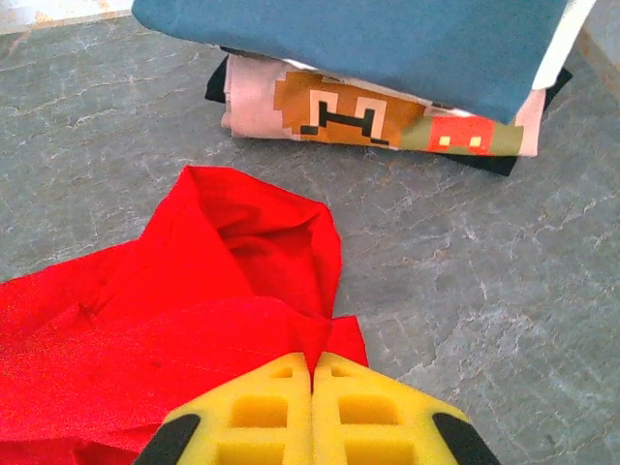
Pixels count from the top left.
- Where along the depth axis is pixel (249, 123), counting from the camera?
(1) 28.6 cm
(2) 45.5 cm
(3) 72.4 cm
- (1)
- Need depth of pixel (587, 236) from the camera.
(1) 26.7 cm
(2) 6.0 cm
(3) 16.2 cm
(4) 9.9 cm
- (1)
- Say how far pixel (215, 178) is from pixel (353, 115).
(1) 10.6 cm
(2) 20.9 cm
(3) 81.5 cm
(4) 41.2 cm
- (1)
